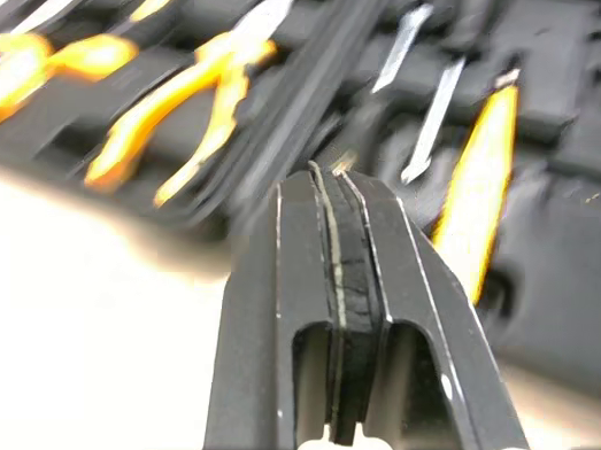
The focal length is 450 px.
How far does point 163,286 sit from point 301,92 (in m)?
0.103

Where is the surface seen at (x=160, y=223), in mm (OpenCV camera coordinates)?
(-53, -1, 172)

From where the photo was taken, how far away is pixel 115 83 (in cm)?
21.8

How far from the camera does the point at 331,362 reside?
0.194ft

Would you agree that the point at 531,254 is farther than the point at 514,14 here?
No

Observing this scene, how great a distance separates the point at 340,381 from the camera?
0.061m

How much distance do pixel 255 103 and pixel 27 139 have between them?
10.7cm

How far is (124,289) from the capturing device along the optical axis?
19.6 centimetres

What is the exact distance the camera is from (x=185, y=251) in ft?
0.658

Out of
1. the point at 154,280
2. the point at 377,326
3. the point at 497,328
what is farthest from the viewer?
the point at 154,280

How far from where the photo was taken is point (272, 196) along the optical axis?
0.077m

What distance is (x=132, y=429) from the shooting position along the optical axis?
0.166 meters

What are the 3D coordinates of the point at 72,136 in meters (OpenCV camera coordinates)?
(-0.104, -0.041, 0.206)

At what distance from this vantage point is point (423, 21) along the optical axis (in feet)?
0.749

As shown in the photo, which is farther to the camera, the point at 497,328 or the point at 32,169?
the point at 32,169

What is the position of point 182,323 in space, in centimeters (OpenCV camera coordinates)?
(-4.8, 4.0, 18.4)

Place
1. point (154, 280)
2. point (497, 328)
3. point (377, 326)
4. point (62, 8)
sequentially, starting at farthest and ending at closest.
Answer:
point (62, 8), point (154, 280), point (497, 328), point (377, 326)

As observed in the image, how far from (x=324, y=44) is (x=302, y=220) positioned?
0.558 feet

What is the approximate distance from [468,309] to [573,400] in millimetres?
118

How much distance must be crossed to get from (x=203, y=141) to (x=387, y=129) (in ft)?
0.263

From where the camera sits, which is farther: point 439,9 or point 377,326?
point 439,9

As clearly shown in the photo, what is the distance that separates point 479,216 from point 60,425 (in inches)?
6.89

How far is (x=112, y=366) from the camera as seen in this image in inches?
7.08
